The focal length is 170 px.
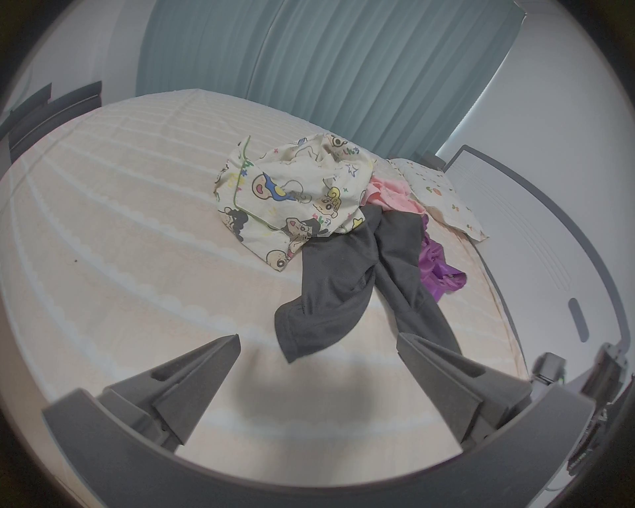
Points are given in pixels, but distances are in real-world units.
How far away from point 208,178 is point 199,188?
3.3 cm

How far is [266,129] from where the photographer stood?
1.716ft

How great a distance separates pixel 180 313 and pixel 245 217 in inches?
4.92

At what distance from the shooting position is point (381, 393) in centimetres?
14.9

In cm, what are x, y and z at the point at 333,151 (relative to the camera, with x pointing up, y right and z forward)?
(15.3, 2.5, 23.3)

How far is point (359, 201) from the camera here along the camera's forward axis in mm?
231

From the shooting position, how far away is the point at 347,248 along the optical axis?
221 mm

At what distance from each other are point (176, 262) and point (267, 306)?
109 millimetres

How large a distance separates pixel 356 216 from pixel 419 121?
1.577 metres

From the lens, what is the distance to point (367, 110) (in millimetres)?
1101

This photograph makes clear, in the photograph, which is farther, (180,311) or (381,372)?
(381,372)

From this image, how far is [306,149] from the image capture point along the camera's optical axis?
23.9 centimetres

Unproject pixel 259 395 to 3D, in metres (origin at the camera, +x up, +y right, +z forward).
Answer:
(-0.119, -0.048, 0.114)

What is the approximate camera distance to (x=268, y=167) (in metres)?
0.200

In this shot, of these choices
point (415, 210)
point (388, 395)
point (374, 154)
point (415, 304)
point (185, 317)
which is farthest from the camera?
point (374, 154)

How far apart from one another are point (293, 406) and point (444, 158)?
1702mm

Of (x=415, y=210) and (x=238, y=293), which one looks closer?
(x=238, y=293)

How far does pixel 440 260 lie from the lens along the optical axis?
14.24 inches

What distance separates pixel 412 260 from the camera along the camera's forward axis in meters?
0.253

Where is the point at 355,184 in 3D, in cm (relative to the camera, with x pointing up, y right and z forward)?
(9.6, 5.3, 22.4)

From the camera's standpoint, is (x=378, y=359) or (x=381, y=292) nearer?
(x=378, y=359)

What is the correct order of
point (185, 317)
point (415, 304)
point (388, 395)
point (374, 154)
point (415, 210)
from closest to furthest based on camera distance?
point (185, 317) → point (388, 395) → point (415, 304) → point (415, 210) → point (374, 154)

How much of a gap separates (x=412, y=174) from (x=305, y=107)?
1047 millimetres
